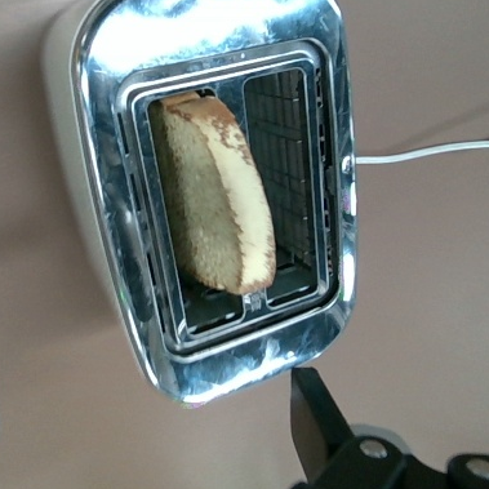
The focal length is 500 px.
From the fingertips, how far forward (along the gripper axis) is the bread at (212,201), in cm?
around 7.7 centimeters
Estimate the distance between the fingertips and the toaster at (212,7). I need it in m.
around 0.168 meters
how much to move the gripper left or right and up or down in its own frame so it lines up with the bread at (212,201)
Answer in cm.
right 2.8 centimeters, up 4.9 centimeters
